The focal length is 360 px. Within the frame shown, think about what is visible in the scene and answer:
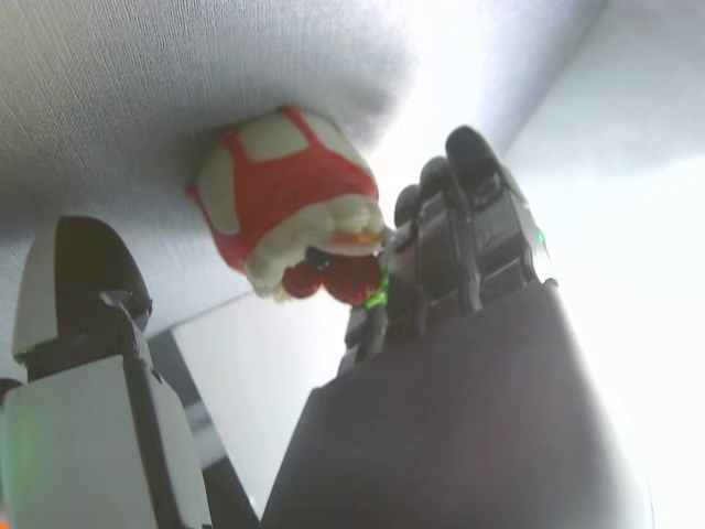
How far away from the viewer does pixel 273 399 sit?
0.633 ft

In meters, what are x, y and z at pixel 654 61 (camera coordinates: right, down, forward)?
(0.139, -0.110, 0.177)

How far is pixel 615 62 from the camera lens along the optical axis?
19.4 centimetres

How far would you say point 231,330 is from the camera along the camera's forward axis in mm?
206

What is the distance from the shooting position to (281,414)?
190mm

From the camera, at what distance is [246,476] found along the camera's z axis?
17.3cm

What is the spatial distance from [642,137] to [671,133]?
0.046 ft

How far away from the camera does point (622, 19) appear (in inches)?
7.22

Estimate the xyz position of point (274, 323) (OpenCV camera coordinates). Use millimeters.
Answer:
(-60, 25, 215)

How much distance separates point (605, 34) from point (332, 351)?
0.760 ft

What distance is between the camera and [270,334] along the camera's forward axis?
21.1 centimetres

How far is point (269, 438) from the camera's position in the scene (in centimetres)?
18.3

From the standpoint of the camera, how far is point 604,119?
0.208m

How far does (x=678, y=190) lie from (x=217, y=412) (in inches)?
10.43

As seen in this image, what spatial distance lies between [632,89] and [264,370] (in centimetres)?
24.9

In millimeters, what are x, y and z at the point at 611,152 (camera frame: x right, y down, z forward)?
(137, -75, 211)
